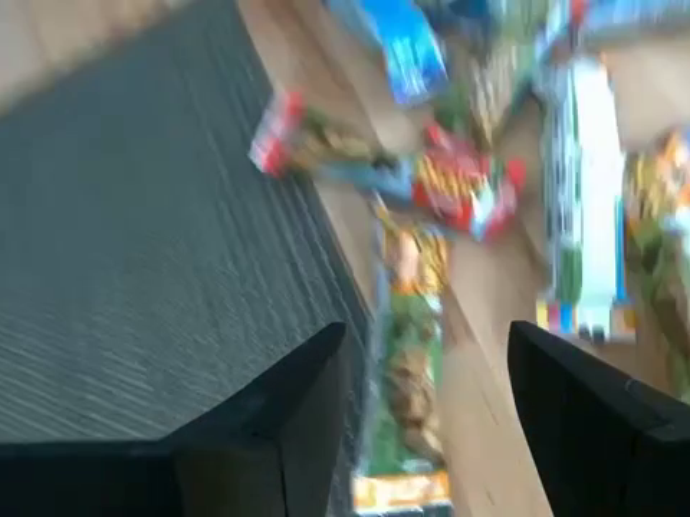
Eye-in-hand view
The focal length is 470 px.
Query: What's the depth to the spot at (509, 476)?
A. 5.7 centimetres B. 3.1 centimetres C. 19.7 centimetres D. 10.6 centimetres
Result: C
Query: Estimate how far the spot at (454, 296) lies from the spot at (623, 68) in the physical scene.
A. 56.6 centimetres B. 28.5 centimetres C. 7.2 centimetres D. 14.4 centimetres
Result: D
Query: Compute the depth of the spot at (623, 68) in camera coordinates.
A. 22.4 centimetres B. 8.1 centimetres C. 4.8 centimetres D. 13.4 centimetres
Result: A
Query: closer to camera: the spot at (388, 135) or the spot at (476, 440)?
A. the spot at (388, 135) B. the spot at (476, 440)
Result: B
